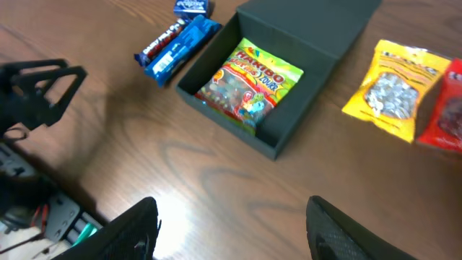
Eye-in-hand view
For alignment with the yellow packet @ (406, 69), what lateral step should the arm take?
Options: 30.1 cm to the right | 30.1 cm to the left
30.1 cm to the right

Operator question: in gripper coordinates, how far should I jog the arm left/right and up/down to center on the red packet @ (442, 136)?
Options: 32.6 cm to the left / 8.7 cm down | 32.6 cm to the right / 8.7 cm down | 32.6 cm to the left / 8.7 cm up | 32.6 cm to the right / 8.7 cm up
32.6 cm to the right / 8.7 cm down

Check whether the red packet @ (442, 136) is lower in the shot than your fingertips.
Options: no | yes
no

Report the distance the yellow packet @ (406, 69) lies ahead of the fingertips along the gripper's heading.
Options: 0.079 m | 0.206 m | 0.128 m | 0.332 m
0.332 m

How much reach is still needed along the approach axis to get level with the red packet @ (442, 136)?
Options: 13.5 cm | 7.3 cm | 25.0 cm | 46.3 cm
25.0 cm

